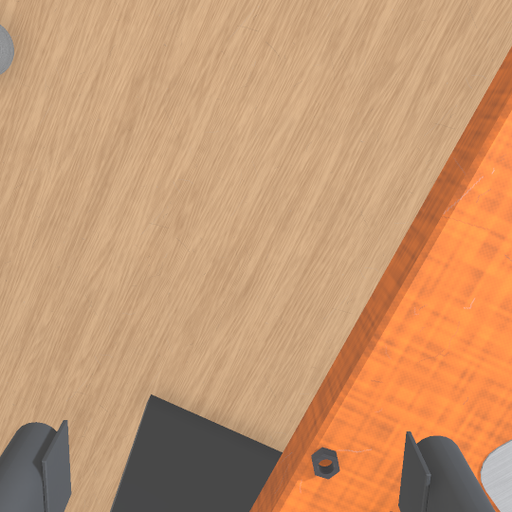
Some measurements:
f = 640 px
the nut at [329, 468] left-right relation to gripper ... Right.
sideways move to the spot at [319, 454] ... 31 millimetres to the right.
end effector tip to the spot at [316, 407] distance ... 98 millimetres.
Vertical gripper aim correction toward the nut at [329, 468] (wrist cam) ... Down.
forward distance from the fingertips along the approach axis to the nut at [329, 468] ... 66 millimetres.
